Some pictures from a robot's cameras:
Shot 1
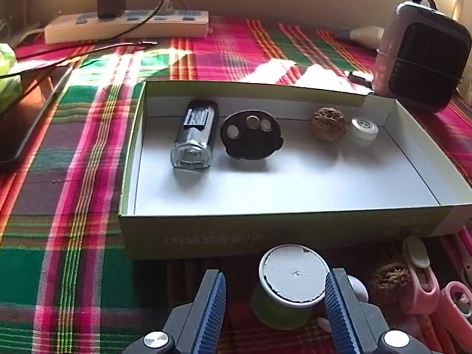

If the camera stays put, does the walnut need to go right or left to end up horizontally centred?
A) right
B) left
B)
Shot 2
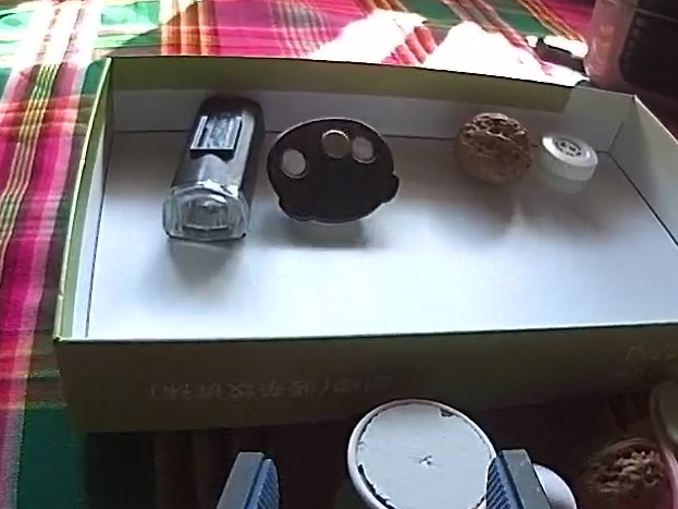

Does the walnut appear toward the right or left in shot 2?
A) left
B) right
B)
